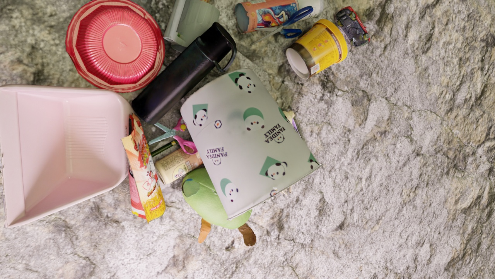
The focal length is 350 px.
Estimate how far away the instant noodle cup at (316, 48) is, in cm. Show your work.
Edges: (288, 62), (342, 34)
Physical size across the line of sight ≈ 15.5 cm
Size in the image = √((342 - 288)² + (62 - 34)²) = 61 px
Distance from the camera = focal length · physical size / size in the image = 350 · 15.5 / 61 = 88.9 cm
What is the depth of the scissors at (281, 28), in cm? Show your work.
Edges: (250, 45), (312, 6)
Physical size across the line of sight ≈ 17.4 cm
Size in the image = √((312 - 250)² + (45 - 6)²) = 73 px
Distance from the camera = focal length · physical size / size in the image = 350 · 17.4 / 73 = 83.4 cm
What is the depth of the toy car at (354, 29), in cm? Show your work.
Edges: (340, 9), (363, 45)
Physical size across the line of sight ≈ 11.6 cm
Size in the image = √((363 - 340)² + (45 - 9)²) = 43 px
Distance from the camera = focal length · physical size / size in the image = 350 · 11.6 / 43 = 94.4 cm
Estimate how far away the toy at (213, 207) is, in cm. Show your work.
Edges: (186, 174), (253, 245)
Physical size across the line of sight ≈ 23.5 cm
Size in the image = √((253 - 186)² + (245 - 174)²) = 98 px
Distance from the camera = focal length · physical size / size in the image = 350 · 23.5 / 98 = 83.9 cm
